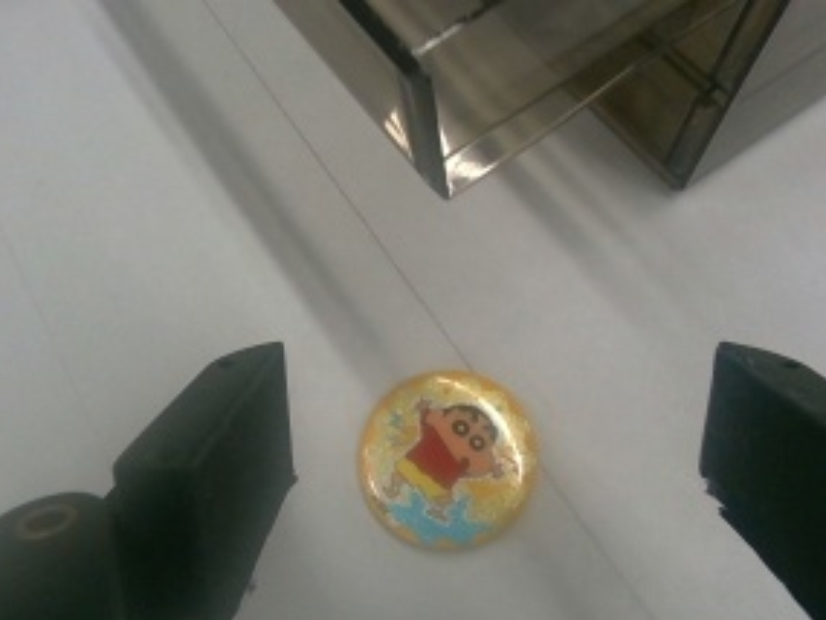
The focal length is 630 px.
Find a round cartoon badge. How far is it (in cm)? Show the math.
Location: (447, 450)
Endpoints: (447, 372), (447, 549)
Apparent size = 549 - 372 = 177 px
True size ≈ 4.3 cm
Depth = focal length * true size / apparent size = 630 * 4.3 / 177 = 15.3 cm
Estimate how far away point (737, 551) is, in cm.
15.0
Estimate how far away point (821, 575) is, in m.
0.07
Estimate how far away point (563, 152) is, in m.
0.19
